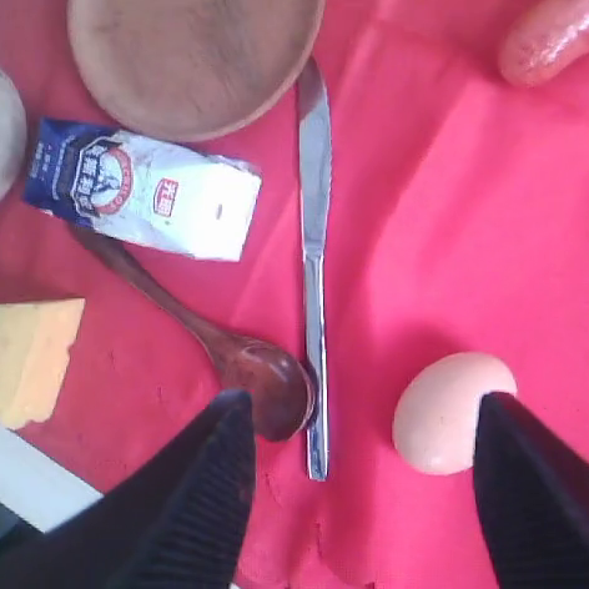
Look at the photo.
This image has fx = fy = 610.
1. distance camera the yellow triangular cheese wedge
Approximately 31.4cm.
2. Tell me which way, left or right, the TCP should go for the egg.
From what I can see, right.
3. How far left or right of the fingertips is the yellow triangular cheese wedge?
17.1cm left.
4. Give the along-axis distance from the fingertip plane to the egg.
10.4cm or so.
